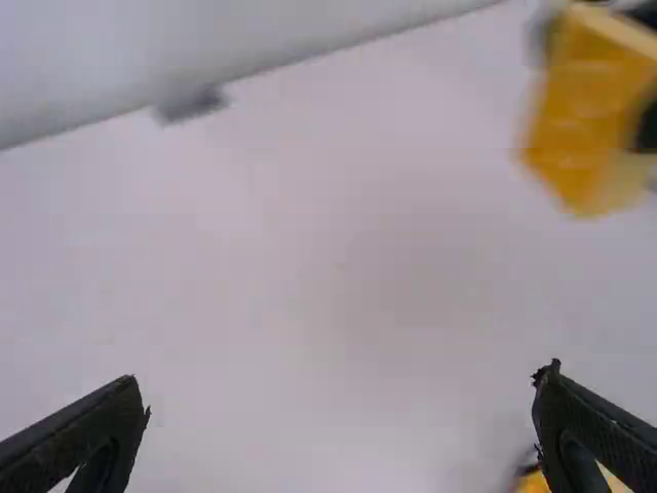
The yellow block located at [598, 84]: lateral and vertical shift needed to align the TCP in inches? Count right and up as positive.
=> 2.9, 2.6
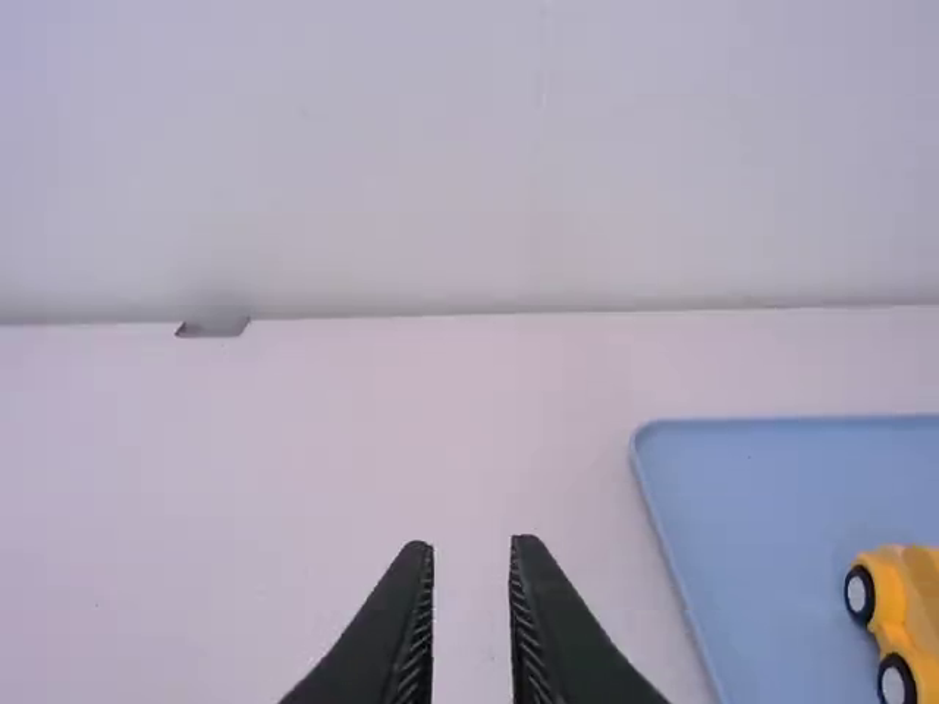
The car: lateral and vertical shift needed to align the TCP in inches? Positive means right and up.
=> 8.0, -5.8
